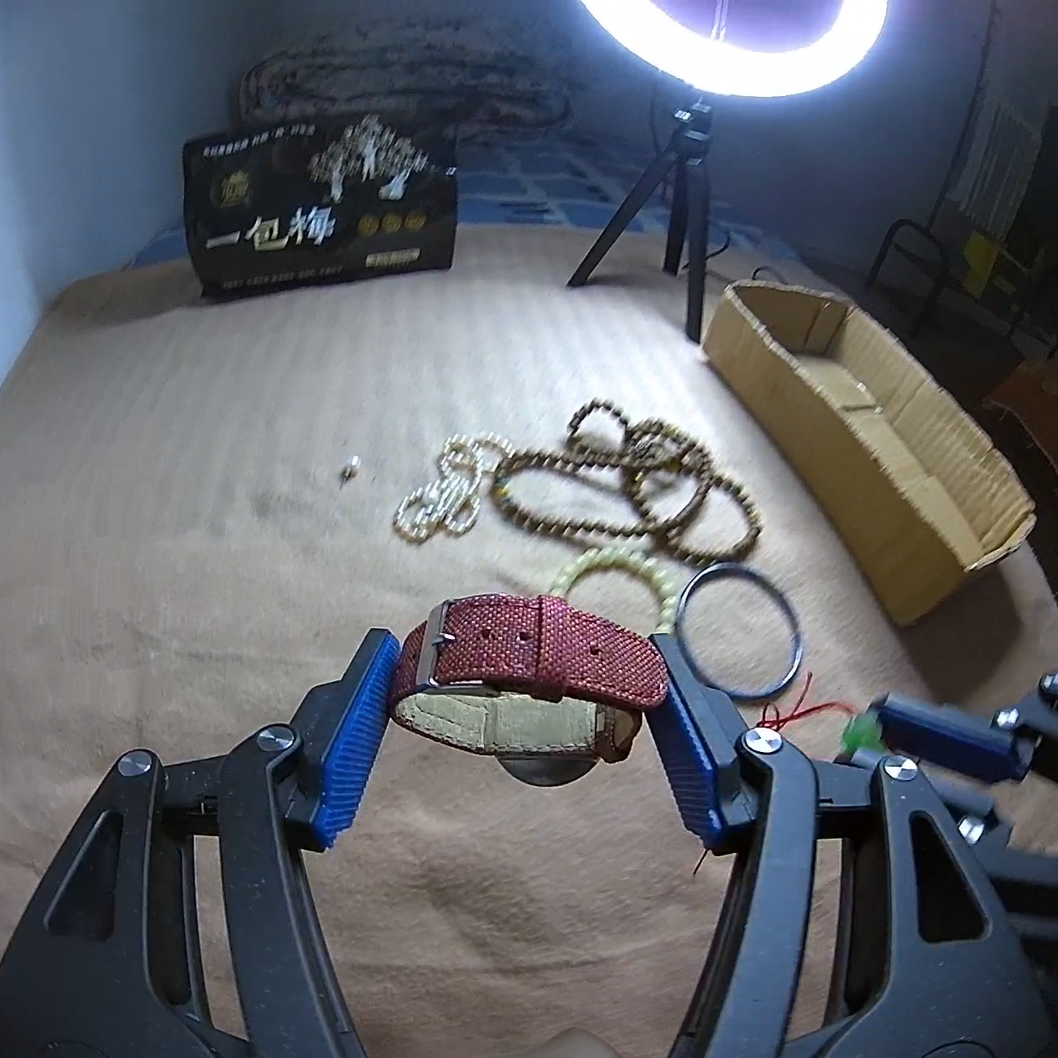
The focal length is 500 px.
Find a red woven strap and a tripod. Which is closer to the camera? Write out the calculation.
Red woven strap: pixel (541, 648), depth: about 8.7 cm
Tripod: pixel (685, 152), depth: about 30.6 cm
Depths: 8.7 < 30.6
Closer to the camera: red woven strap
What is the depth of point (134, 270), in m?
0.390
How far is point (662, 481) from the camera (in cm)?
27.4
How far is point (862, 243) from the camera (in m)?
1.460
